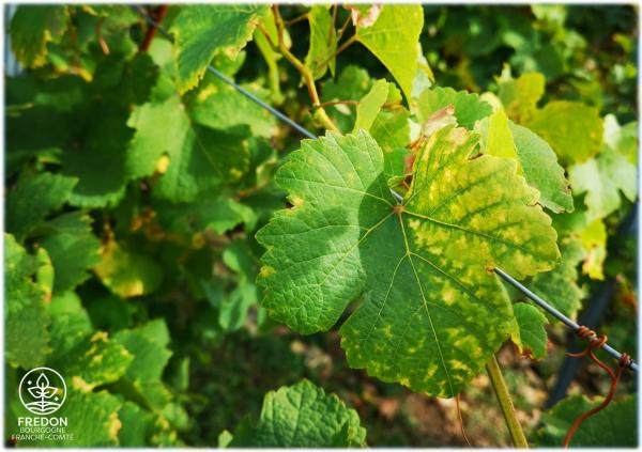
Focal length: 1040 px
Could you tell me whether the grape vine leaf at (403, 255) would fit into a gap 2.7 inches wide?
no
